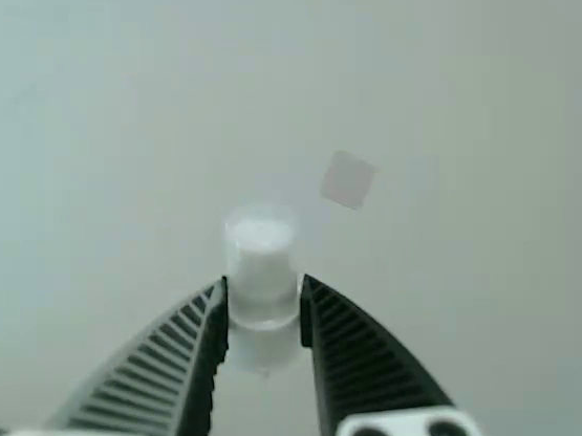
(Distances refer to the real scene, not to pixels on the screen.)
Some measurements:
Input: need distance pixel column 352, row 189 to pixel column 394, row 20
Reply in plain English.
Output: That's roughly 0.210m.
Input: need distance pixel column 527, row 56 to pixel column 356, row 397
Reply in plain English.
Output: That's roughly 0.663m.
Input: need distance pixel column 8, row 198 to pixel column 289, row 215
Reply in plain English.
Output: That's roughly 0.300m.
